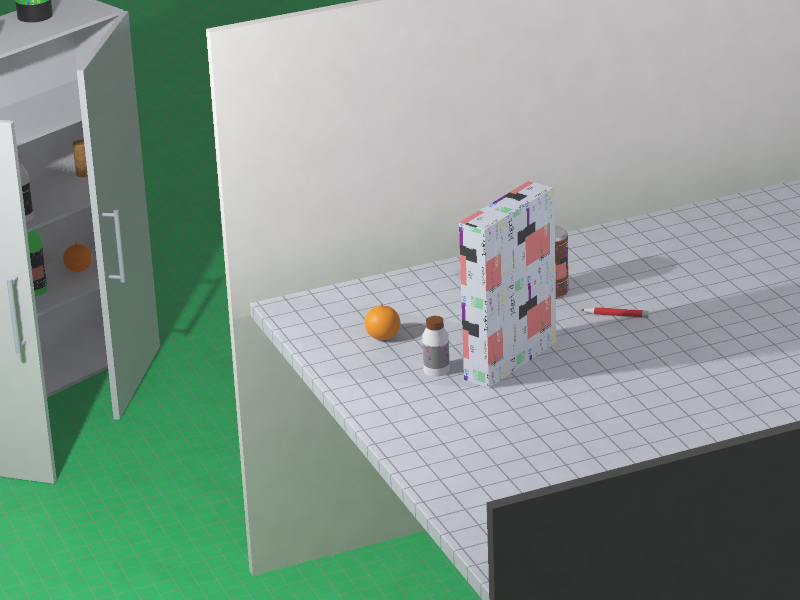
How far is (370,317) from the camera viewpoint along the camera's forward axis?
449.5cm

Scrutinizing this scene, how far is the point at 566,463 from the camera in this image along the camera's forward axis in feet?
13.528

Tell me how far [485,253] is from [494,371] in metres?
0.231

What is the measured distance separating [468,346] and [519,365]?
0.117m

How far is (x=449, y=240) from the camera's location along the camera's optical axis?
488.1cm

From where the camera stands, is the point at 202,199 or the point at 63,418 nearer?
the point at 63,418

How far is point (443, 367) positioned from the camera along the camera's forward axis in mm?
4391

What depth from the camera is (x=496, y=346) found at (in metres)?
4.335

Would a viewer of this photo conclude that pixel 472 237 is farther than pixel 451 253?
No

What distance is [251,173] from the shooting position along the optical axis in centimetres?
465.2

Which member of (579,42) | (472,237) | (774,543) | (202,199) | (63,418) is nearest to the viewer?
(774,543)

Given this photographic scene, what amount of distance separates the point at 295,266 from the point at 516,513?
1.184 meters

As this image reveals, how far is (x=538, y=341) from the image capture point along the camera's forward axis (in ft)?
14.559

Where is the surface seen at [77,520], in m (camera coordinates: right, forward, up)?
(-0.660, 5.234, -0.451)

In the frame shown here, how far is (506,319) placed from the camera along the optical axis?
433.7cm

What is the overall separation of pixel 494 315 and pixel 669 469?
2.015 feet

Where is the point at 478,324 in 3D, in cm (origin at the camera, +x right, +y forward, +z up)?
(13.2, 430.6, -4.1)
